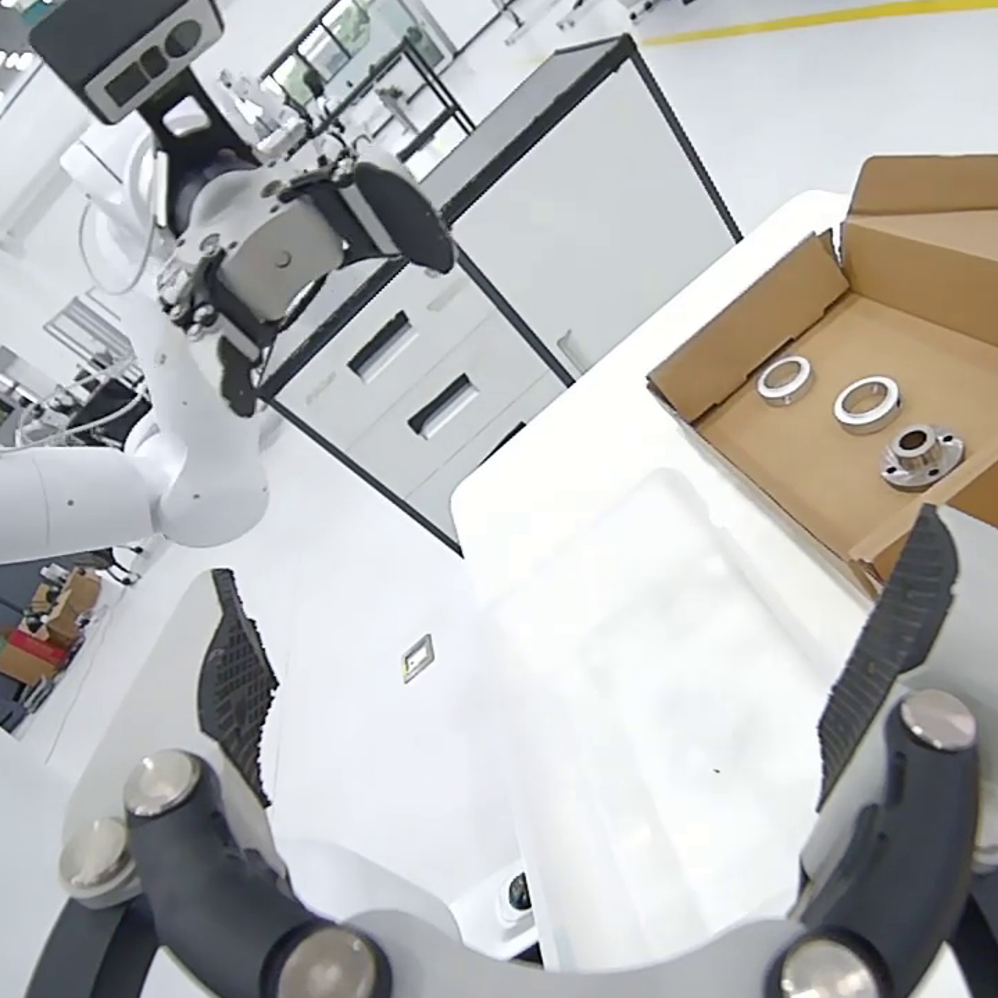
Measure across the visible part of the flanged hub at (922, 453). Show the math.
True size ≈ 5.8 cm
Edge pixels: (886, 480), (953, 432)
Size in pixels = √((953 − 886)² + (480 − 432)²) = 82 px
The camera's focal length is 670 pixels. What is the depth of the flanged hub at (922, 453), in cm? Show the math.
Distance from the camera = focal length × true size ÷ size in pixels = 670 × 5.8 ÷ 82 = 47.4 cm
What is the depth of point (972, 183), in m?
0.619
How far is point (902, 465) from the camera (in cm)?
46.6
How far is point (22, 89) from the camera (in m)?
4.444
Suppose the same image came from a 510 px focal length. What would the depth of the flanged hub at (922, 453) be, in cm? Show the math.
Distance from the camera = focal length × true size ÷ size in pixels = 510 × 5.8 ÷ 82 = 36.1 cm
